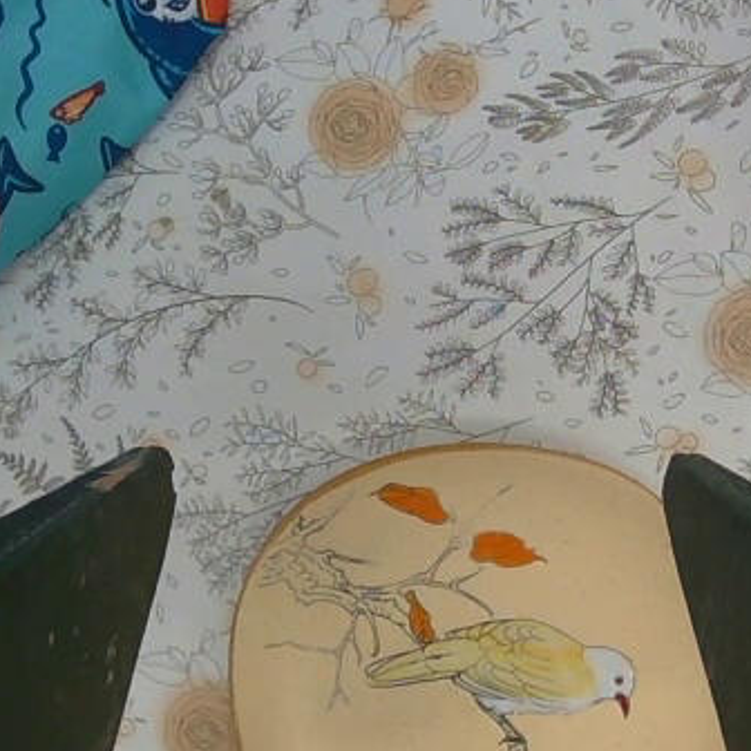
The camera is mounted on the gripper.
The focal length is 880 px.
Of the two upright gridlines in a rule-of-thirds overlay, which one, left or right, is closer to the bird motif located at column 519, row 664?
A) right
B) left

A

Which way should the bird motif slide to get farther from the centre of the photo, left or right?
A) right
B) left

A

